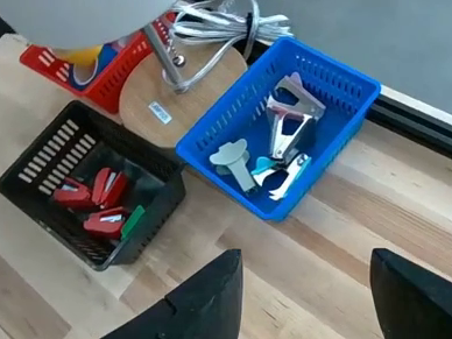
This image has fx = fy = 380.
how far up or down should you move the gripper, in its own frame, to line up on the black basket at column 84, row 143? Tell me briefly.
Move the gripper 3.0 cm down.
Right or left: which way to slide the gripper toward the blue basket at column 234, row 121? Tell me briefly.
Hmm, left.
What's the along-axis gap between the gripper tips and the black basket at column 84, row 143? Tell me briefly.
Close to 29.4 cm.
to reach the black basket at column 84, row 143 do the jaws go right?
no
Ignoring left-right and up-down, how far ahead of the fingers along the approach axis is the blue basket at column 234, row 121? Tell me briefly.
About 27.0 cm along the axis.
